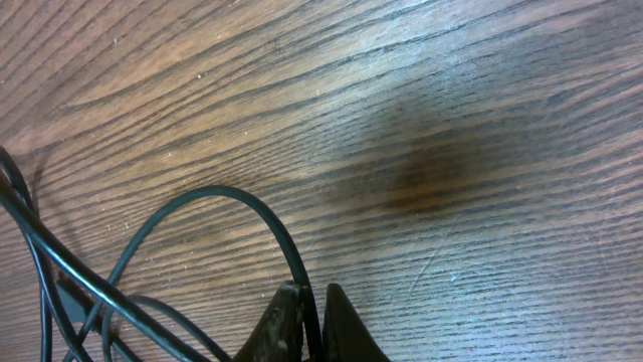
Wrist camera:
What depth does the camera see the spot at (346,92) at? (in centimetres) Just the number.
11.9
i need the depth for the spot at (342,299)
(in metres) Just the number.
0.081
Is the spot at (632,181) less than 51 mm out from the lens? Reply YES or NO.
NO
